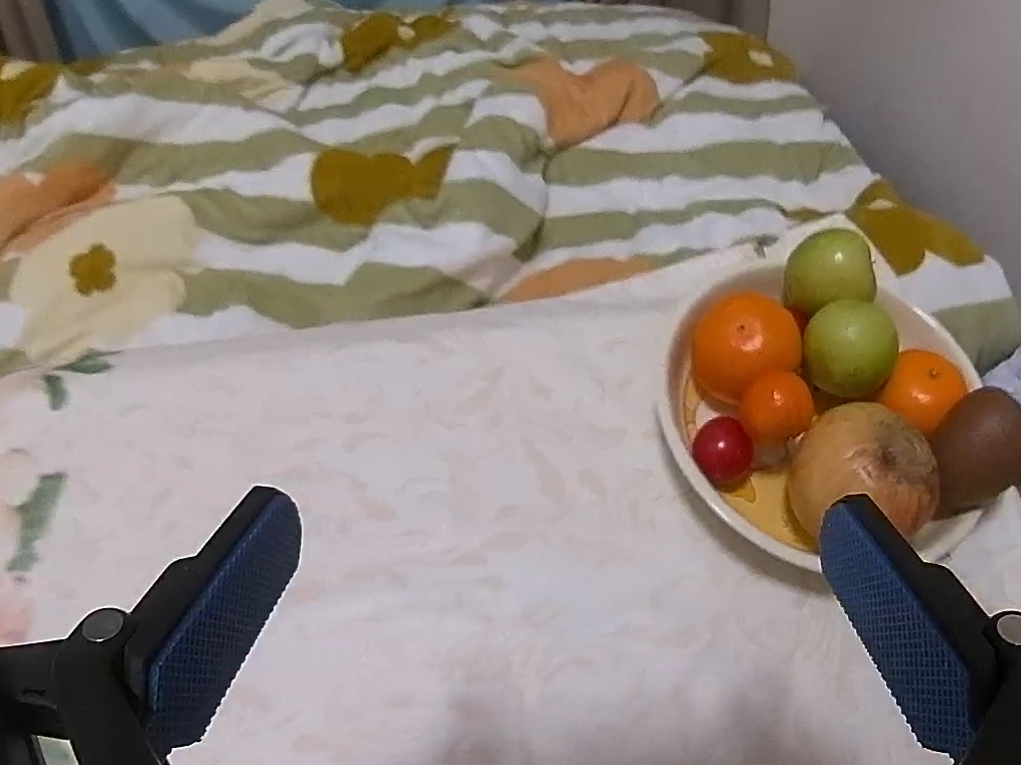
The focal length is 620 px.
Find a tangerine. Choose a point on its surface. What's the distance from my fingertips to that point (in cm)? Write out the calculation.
Where the fingertips would meet: at (561, 479), depth ≈ 13.1 cm
Tangerine: at (748, 335), depth ≈ 29.4 cm
Ahead = object depth - fingertip depth = 29.4 - 13.1 = 16.3 cm
Right of the fingertips ≈ 9.1 cm
Down from the fingertips ≈ -2.6 cm
Total distance = √(ahead² + right² + down²) = √(16.3² + 9.1² + (-2.6)²) = 18.8 cm
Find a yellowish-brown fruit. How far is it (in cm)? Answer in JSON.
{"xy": [855, 448], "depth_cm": 23.6}
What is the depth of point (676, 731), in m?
0.216
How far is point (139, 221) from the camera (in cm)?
61.5
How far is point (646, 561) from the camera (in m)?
0.269
